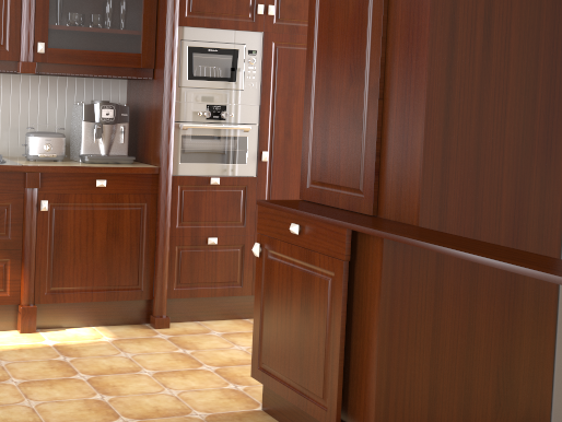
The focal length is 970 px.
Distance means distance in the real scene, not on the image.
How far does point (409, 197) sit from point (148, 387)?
1442 mm

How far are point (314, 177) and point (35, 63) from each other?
1.75 m

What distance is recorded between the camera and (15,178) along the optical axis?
14.9 ft

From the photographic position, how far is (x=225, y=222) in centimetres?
508

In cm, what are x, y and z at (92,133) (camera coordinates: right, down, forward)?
(-97, -40, 490)

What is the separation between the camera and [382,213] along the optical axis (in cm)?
323

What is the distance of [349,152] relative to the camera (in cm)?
336

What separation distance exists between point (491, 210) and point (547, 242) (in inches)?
10.1

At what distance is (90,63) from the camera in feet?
15.6

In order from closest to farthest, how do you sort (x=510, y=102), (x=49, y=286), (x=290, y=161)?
(x=510, y=102), (x=49, y=286), (x=290, y=161)

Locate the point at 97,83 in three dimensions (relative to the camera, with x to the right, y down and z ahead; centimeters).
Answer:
(-101, -70, 525)

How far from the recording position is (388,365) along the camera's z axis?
120 inches

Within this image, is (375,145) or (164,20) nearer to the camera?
(375,145)

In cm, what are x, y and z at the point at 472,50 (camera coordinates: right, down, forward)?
(60, -50, 306)

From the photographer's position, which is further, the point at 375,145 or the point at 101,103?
the point at 101,103

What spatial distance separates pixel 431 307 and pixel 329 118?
2.58 ft

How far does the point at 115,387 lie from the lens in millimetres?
3860

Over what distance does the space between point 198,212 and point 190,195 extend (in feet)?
0.34

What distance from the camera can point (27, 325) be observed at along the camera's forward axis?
4603 millimetres

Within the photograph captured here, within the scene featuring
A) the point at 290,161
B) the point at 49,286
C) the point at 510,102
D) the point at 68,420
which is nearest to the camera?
the point at 510,102

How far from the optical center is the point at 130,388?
3.86m

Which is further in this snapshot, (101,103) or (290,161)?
(290,161)

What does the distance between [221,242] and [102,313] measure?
2.37 feet
